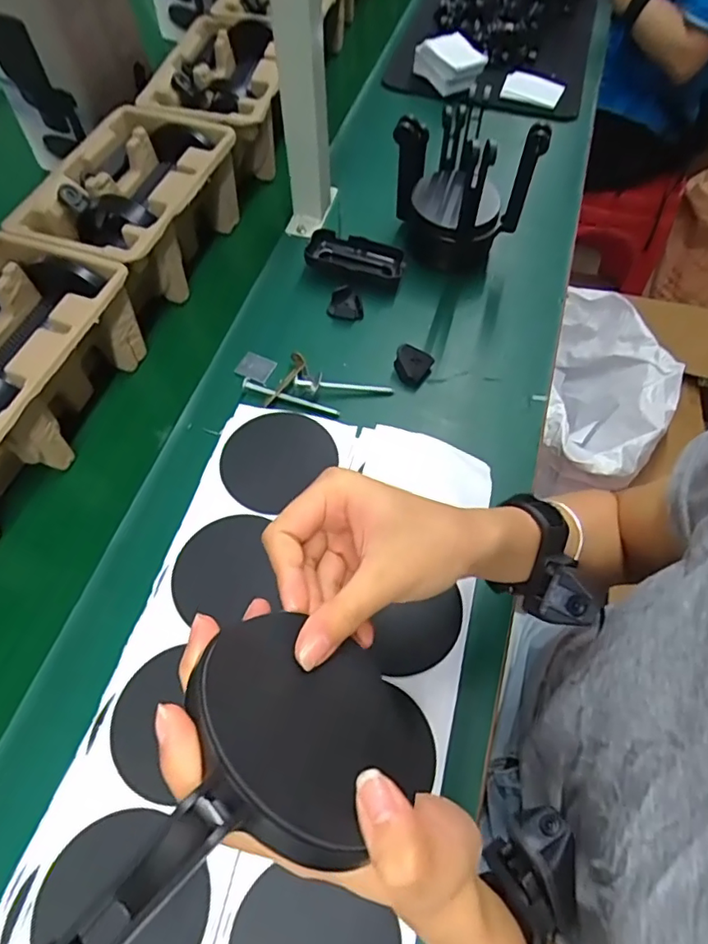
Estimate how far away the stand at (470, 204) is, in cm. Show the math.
Opposite edges: (467, 102), (467, 273)
Physical size ~ 18.4 cm
Size in the image = 273 - 102 = 171 px
Focal length ~ 550 px
Distance = focal length * physical size / size in the image = 550 * 18.4 / 171 = 59.2 cm
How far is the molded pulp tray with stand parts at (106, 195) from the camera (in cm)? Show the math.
Opposite edges: (235, 134), (133, 304)
Physical size ~ 21.4 cm
Size in the image = sqrt((235 - 133)**2 + (304 - 134)**2) = 198 px
Distance = focal length * physical size / size in the image = 550 * 21.4 / 198 = 59.4 cm
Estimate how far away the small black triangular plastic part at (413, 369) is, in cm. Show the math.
Opposite edges: (395, 358), (430, 374)
Physical size ~ 3.9 cm
Size in the image = sqrt((430 - 395)**2 + (374 - 358)**2) = 38 px
Distance = focal length * physical size / size in the image = 550 * 3.9 / 38 = 56.4 cm
